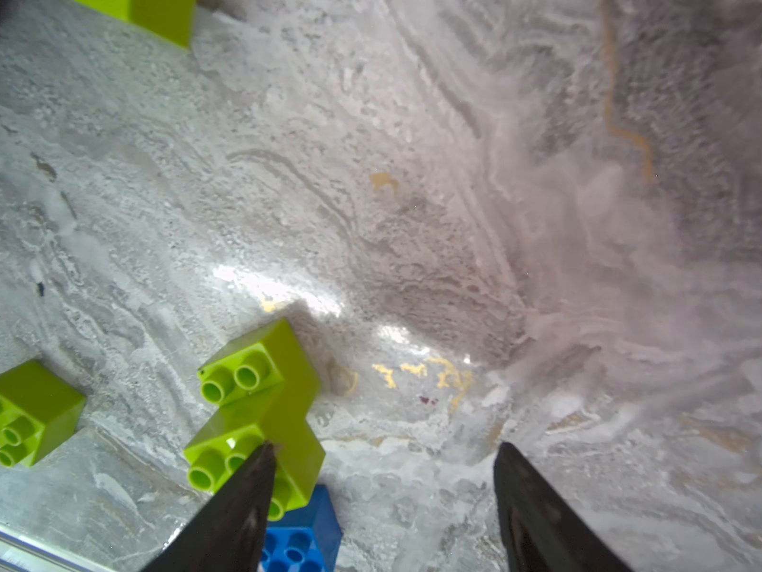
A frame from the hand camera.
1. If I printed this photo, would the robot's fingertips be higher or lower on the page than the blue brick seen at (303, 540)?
higher
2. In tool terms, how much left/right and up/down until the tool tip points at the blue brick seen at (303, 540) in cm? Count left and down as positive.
+3.3, +6.6
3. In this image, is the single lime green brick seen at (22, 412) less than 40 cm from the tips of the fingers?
yes
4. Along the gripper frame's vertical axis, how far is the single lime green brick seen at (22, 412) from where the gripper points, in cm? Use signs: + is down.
+2.4
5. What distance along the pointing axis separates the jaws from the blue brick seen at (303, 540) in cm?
1.3
